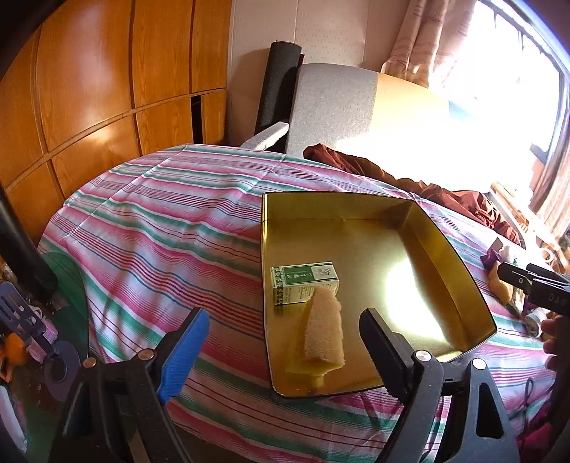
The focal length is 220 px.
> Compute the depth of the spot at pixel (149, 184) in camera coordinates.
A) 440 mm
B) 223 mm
A
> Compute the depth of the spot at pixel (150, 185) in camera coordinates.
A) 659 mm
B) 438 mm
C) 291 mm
B
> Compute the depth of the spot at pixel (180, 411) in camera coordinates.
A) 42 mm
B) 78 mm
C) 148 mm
C
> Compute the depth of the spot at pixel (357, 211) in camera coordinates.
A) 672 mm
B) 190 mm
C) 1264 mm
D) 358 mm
D
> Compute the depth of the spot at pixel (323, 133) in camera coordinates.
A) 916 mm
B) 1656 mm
A
